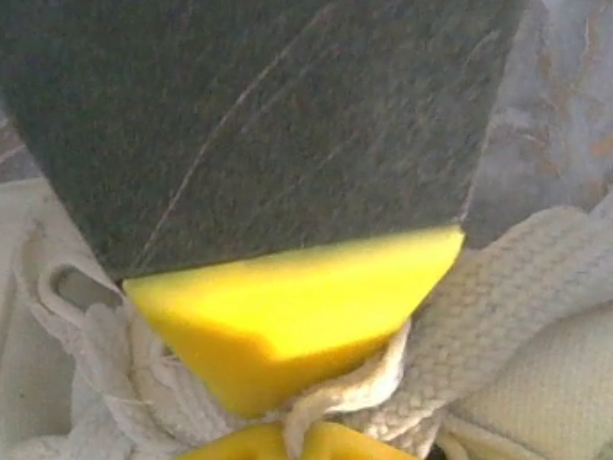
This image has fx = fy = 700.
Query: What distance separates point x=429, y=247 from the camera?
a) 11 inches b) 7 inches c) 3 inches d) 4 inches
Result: c) 3 inches
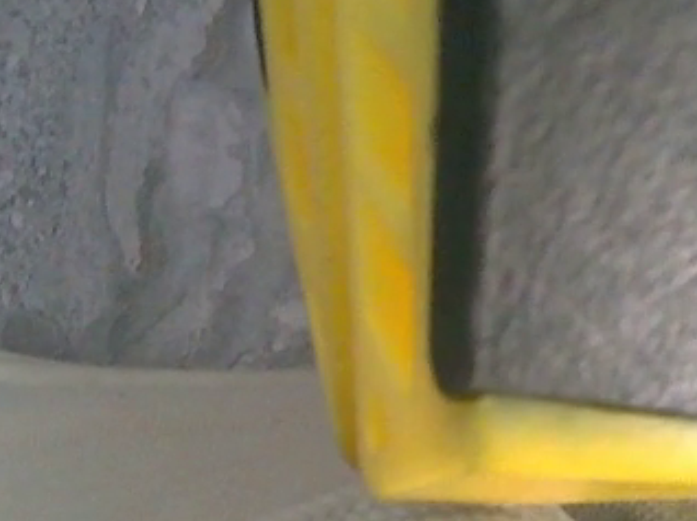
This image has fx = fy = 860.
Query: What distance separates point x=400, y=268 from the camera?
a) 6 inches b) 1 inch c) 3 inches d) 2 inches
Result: d) 2 inches
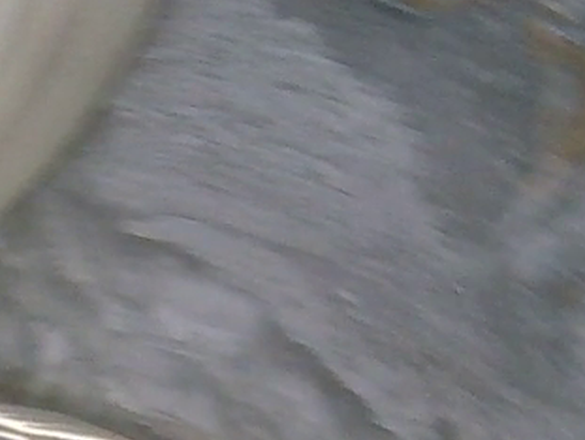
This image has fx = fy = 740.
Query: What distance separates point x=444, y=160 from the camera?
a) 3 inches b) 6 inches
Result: b) 6 inches
